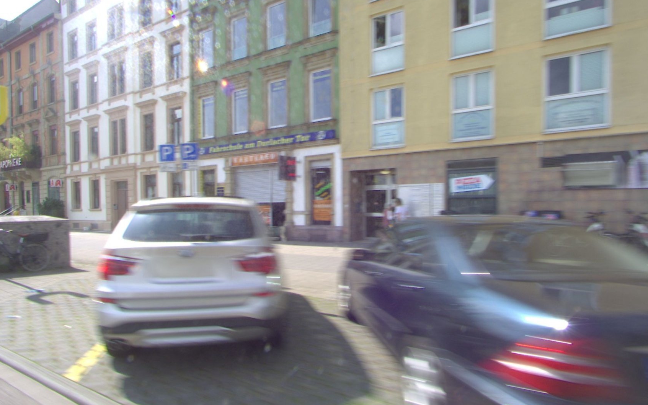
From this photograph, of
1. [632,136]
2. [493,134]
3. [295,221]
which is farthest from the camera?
[295,221]

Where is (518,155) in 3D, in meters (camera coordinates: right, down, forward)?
(6.13, -1.40, 11.88)

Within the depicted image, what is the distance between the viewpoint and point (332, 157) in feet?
51.3

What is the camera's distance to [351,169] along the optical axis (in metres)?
15.0

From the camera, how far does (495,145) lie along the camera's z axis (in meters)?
12.2

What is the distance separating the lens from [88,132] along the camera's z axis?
26312 mm

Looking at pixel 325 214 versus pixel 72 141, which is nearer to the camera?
pixel 325 214

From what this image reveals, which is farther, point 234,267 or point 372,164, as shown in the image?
point 372,164

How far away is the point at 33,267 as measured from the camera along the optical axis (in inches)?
377

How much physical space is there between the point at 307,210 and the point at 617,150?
10.8m

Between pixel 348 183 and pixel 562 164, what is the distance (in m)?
7.20

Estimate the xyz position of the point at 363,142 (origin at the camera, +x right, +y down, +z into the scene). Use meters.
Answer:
(1.51, -2.25, 14.69)

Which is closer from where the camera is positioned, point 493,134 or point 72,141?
point 493,134

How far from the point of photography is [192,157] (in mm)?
9466

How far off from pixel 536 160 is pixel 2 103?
1469 cm

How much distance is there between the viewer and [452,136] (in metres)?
13.0

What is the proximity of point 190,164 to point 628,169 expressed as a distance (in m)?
11.8

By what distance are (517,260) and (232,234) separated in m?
2.87

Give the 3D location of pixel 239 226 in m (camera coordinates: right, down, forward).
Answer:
(-0.82, 0.22, 3.64)

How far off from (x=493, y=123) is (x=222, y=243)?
11313 mm

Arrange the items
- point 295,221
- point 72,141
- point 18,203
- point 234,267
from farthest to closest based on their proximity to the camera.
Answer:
point 18,203 → point 72,141 → point 295,221 → point 234,267

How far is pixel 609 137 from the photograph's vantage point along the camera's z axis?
1067 centimetres

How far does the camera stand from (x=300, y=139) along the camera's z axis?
16.3m
